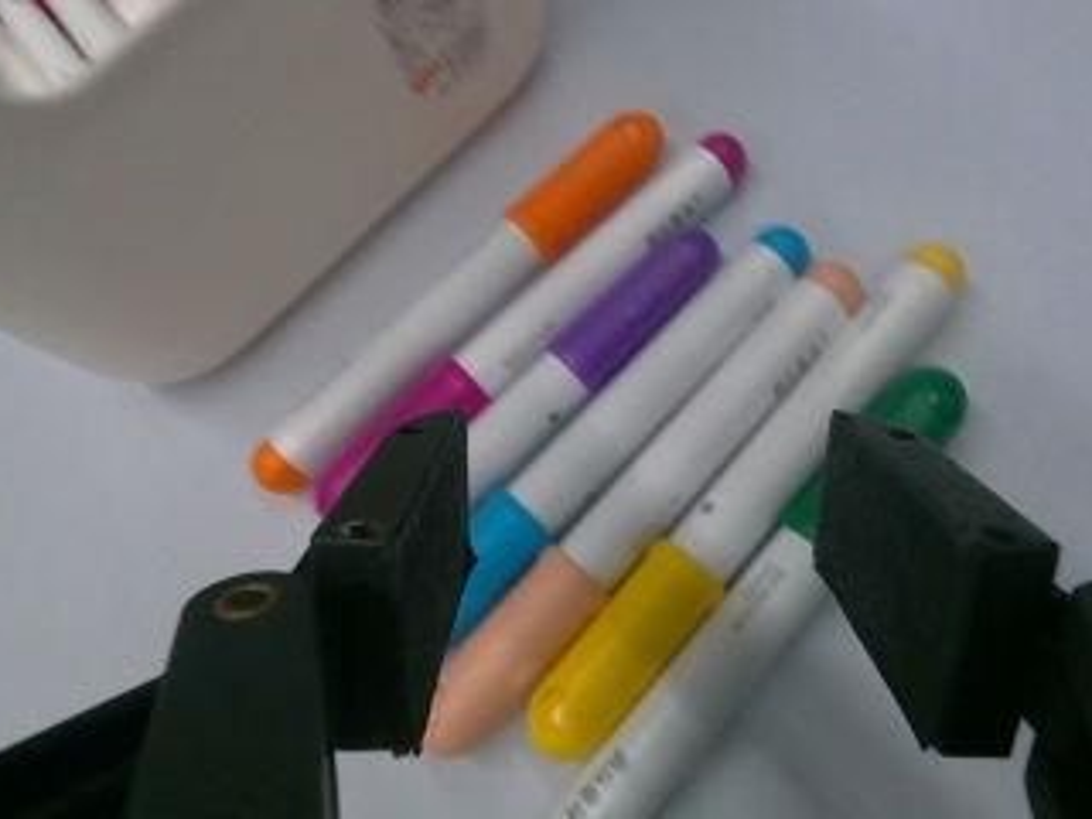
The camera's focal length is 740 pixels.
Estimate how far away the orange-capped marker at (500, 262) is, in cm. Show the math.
Real size ~ 13.4 cm
Opposite edges: (259, 481), (654, 124)
Size in pixels = sqrt((654 - 259)**2 + (481 - 124)**2) = 532 px
Distance from the camera = focal length * real size / size in pixels = 740 * 13.4 / 532 = 18.6 cm
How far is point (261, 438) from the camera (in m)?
0.198
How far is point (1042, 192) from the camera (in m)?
0.179
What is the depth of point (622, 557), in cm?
15.5
